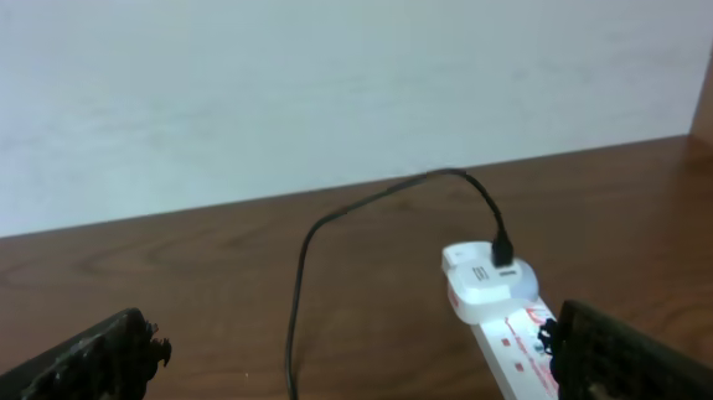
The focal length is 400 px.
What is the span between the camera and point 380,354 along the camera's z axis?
13.70 inches

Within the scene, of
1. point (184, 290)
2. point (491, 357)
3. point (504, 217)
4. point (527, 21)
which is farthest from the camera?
point (527, 21)

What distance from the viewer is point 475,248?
40.7cm

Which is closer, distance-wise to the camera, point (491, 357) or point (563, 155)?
point (491, 357)

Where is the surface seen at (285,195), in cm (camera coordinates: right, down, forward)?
(-10.9, -0.8, 61.7)

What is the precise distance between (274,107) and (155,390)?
1.198 ft

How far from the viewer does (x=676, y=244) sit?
41.2cm

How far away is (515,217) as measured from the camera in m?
0.488

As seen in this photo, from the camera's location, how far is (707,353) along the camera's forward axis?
0.311 m

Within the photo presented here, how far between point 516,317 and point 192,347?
297 mm

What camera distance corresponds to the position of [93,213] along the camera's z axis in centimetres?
61.0

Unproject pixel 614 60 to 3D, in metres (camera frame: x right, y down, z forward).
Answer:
(0.359, -0.196, 0.566)

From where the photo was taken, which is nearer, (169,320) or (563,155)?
(169,320)

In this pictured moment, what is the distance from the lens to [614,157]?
574mm

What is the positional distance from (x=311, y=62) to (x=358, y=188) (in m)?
0.191

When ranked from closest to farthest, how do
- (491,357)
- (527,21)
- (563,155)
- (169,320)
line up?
(491,357), (169,320), (527,21), (563,155)

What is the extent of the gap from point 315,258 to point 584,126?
45.3 cm

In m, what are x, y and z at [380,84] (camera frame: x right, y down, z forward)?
(0.032, -0.158, 0.551)

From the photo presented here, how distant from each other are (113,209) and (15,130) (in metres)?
0.162

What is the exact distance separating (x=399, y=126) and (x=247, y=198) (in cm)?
25.5

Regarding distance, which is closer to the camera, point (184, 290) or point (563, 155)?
point (184, 290)

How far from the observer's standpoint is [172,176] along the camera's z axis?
58.2cm

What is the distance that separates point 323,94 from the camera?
54.9cm
